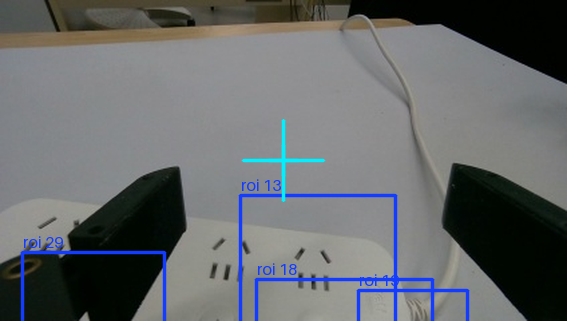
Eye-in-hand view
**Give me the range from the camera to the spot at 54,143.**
223 millimetres.

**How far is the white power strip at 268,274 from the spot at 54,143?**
202 millimetres.

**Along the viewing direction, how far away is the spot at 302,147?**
263 millimetres.

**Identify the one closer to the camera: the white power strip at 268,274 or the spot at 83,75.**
The white power strip at 268,274.

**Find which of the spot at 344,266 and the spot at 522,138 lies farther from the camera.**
The spot at 522,138.

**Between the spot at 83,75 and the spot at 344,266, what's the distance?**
315 millimetres.

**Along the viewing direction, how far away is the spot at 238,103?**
300 millimetres.

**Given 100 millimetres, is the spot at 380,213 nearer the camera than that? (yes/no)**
No.

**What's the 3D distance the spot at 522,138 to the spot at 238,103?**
326 millimetres.

